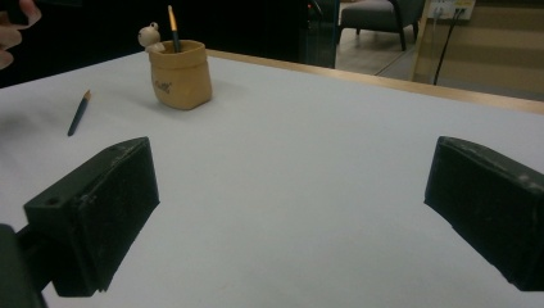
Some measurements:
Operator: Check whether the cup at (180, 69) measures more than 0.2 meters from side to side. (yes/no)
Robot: No
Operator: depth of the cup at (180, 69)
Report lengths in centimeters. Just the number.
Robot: 35.2
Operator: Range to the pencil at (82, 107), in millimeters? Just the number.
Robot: 400
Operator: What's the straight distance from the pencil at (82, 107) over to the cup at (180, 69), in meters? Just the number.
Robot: 0.169
